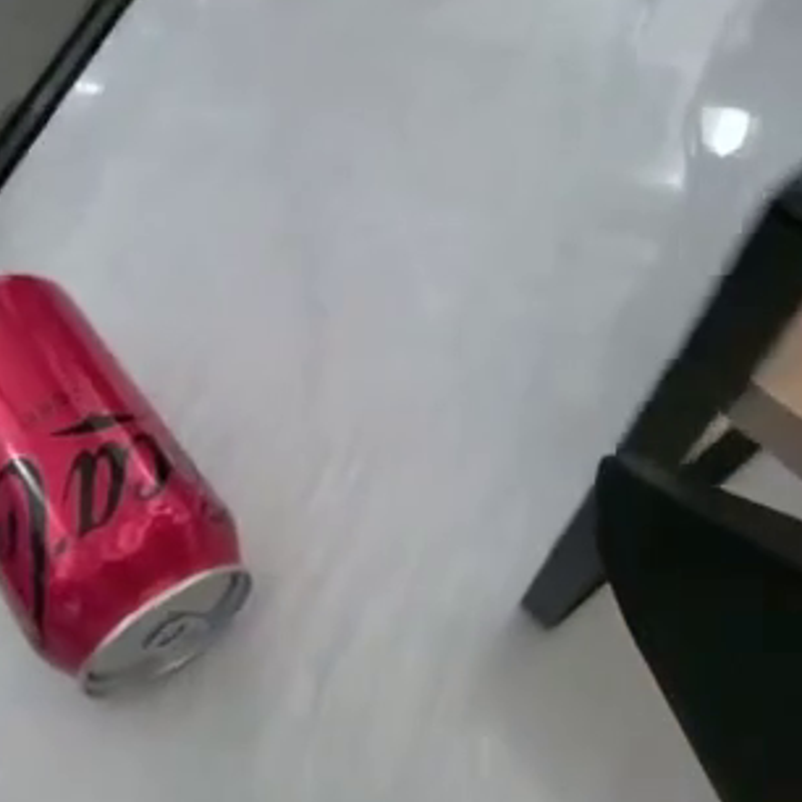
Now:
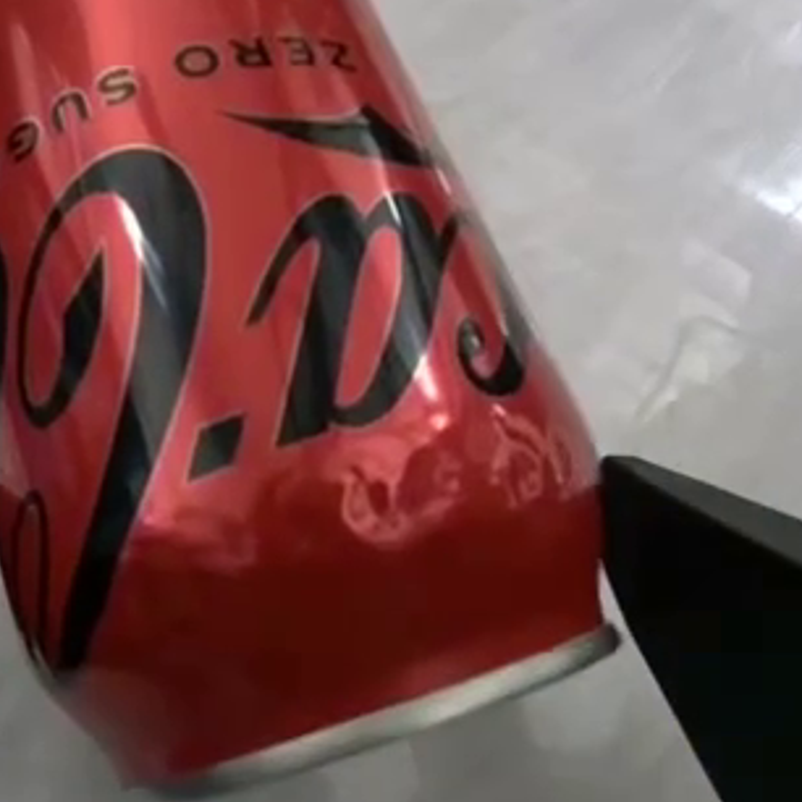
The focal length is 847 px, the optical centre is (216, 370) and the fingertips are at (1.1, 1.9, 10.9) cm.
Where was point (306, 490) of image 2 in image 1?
[92, 549]
